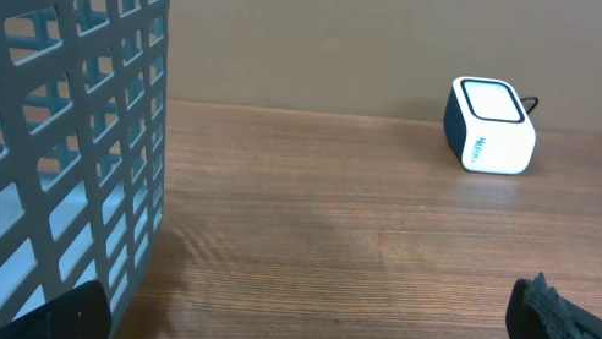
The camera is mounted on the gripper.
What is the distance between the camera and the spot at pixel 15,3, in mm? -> About 106 millimetres.
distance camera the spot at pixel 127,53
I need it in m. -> About 0.206 metres.
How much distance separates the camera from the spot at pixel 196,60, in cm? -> About 58.9 centimetres.
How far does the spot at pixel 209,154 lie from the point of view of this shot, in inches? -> About 18.9 inches.
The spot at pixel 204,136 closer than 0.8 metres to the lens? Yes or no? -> Yes.
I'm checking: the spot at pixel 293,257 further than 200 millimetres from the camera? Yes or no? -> Yes.
